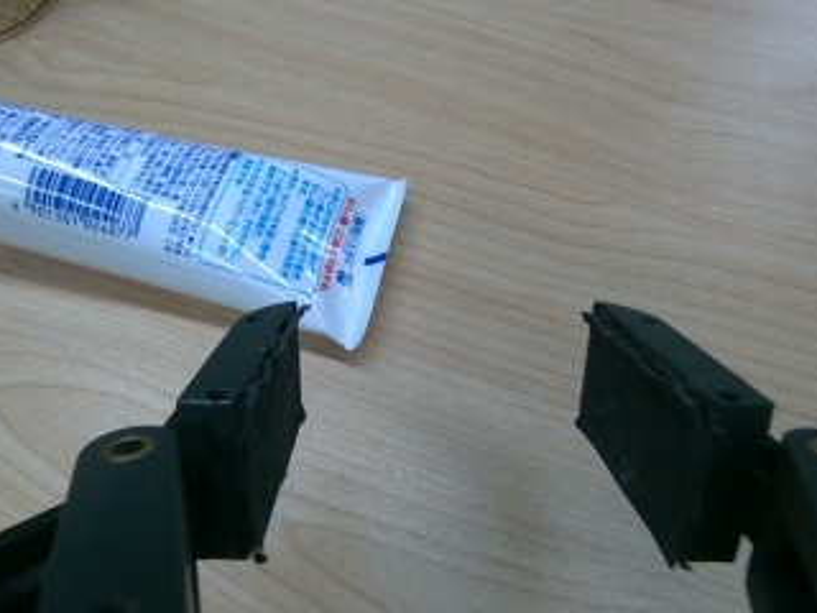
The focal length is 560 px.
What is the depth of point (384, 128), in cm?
20.2
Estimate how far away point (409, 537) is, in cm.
12.8
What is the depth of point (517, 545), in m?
0.127
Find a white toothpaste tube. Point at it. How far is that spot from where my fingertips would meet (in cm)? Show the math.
Where the fingertips would meet: pixel (438, 338), depth ~ 11.2 cm
White toothpaste tube: pixel (251, 231), depth ~ 14.9 cm
Forward = object depth - fingertip depth = 14.9 - 11.2 = 3.7 cm
Right of the fingertips ~ -4.7 cm
Down from the fingertips ~ -2.7 cm
Total distance = sqrt(forward**2 + right**2 + down**2) = sqrt(3.7**2 + (-4.7)**2 + (-2.7)**2) = 6.6 cm
